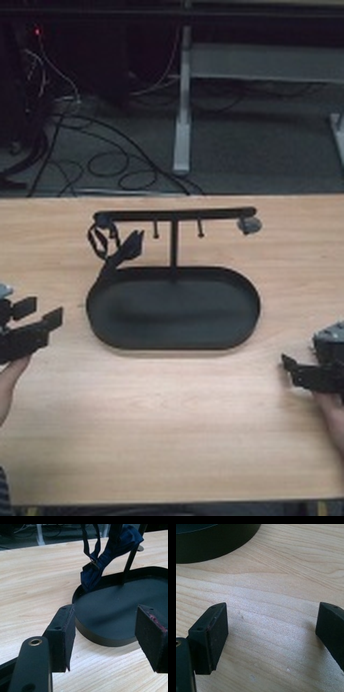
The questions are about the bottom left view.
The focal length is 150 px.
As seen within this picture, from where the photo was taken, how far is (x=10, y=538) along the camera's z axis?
1.630 m

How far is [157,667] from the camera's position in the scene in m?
0.075

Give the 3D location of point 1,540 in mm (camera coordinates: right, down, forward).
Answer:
(-852, -702, 1596)

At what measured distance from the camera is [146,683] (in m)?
0.230

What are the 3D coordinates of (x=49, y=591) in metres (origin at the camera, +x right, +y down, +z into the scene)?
(-0.074, -0.036, 0.336)

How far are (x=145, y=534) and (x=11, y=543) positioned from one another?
1.451m

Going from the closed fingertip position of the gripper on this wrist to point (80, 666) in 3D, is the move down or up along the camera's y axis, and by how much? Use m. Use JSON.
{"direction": "down", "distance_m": 0.086}

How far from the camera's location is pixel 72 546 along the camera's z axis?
460 millimetres

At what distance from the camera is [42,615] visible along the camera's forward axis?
0.966 feet

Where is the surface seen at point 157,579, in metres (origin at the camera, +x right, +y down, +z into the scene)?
(0.194, -0.075, 0.392)

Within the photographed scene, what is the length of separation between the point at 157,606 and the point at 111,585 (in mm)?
115

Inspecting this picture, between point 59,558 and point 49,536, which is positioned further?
point 49,536

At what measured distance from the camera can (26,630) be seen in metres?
0.272

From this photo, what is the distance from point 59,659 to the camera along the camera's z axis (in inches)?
3.06

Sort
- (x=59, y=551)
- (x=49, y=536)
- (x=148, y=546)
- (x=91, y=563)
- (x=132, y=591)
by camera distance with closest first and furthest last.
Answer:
(x=91, y=563) < (x=132, y=591) < (x=59, y=551) < (x=148, y=546) < (x=49, y=536)

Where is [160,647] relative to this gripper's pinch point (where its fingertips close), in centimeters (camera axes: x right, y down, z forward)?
(2.2, 1.3, -4.0)

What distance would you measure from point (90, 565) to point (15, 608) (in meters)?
0.168

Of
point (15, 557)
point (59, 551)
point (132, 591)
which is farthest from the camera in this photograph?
point (59, 551)

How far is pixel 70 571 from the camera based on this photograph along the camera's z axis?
386mm

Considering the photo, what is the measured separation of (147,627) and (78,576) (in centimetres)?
31.0

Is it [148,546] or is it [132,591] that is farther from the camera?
[148,546]

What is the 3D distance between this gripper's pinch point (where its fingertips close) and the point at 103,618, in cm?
19.1

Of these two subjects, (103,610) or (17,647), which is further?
(103,610)

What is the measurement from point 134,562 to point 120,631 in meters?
0.247

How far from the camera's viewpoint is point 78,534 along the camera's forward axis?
1.838m

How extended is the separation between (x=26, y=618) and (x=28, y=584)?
93 mm

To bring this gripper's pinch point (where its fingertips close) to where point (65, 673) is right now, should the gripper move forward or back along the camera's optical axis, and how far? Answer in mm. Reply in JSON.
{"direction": "forward", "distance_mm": 120}
